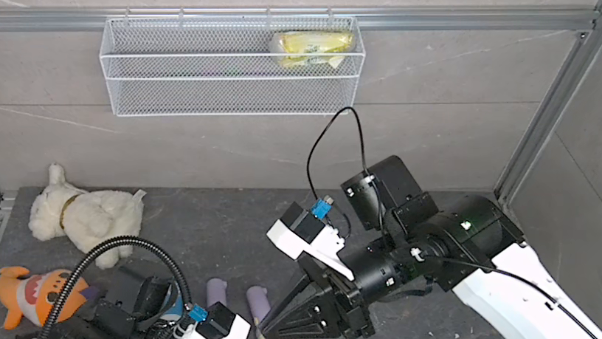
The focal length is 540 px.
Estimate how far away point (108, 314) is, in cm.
59.5
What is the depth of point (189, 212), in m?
1.21
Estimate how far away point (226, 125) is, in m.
1.12
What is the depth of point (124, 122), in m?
1.11
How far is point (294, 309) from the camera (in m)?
0.55
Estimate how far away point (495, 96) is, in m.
1.08
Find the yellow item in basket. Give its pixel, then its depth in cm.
(301, 47), 86.4 cm
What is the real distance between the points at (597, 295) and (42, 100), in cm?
111.7
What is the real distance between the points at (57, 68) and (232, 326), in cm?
70.5
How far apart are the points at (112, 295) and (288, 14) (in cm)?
59.6
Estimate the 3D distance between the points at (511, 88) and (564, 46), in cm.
10.8
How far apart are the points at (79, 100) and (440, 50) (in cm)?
69.8
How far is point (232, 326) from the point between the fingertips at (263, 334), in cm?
3.8
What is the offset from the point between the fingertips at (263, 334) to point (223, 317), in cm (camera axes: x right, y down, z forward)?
-4.2, -2.1, -1.2
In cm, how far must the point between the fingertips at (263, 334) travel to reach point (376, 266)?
13.8
